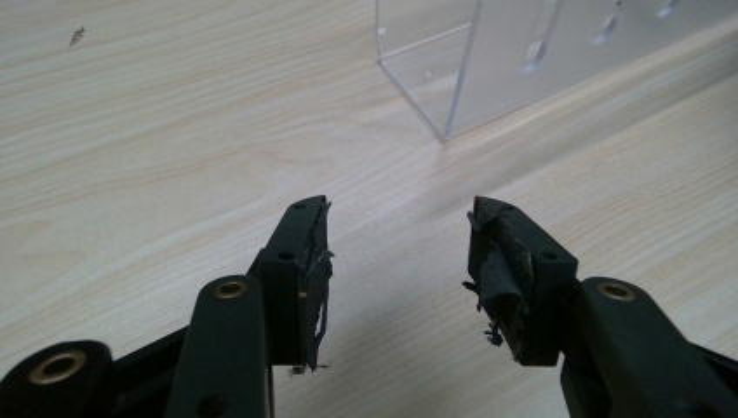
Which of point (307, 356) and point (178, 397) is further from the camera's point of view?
point (307, 356)

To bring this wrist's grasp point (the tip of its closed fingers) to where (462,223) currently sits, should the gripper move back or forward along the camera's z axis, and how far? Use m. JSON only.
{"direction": "forward", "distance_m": 0.045}

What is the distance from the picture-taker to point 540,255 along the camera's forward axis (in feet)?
0.245

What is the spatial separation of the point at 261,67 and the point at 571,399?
0.667 feet

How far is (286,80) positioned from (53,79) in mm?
129

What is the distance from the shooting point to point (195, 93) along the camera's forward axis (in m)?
0.199

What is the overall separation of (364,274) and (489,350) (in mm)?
53

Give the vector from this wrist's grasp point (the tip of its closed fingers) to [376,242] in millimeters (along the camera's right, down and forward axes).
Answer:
(-6, 6, 41)

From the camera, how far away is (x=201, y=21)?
0.749ft

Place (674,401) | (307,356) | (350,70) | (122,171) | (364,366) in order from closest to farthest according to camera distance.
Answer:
(674,401) < (307,356) < (364,366) < (122,171) < (350,70)

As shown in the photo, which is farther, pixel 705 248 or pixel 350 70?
pixel 350 70

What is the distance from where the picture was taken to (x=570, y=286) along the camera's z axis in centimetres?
7.4

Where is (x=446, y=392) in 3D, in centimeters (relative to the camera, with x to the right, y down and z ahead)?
(2.6, 6.2, 12.7)

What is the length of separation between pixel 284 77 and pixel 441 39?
0.091 meters

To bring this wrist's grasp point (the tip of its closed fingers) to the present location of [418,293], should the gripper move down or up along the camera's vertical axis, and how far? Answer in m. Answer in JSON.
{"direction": "down", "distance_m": 0.025}

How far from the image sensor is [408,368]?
13.1 cm

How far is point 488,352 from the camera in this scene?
13.3cm

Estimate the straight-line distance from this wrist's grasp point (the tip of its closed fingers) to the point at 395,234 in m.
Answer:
0.043

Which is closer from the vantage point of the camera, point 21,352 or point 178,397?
point 178,397

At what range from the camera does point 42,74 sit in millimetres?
207

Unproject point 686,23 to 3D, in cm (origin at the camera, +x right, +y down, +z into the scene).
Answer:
(16.7, -9.8, 19.7)

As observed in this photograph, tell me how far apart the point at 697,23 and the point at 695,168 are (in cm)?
9.2

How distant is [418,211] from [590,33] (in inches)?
4.16

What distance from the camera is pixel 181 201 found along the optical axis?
0.166 metres

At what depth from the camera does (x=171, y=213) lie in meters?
0.162

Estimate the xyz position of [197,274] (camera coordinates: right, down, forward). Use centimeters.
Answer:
(-6.8, 2.6, 14.9)

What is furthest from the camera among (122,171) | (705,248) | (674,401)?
(122,171)
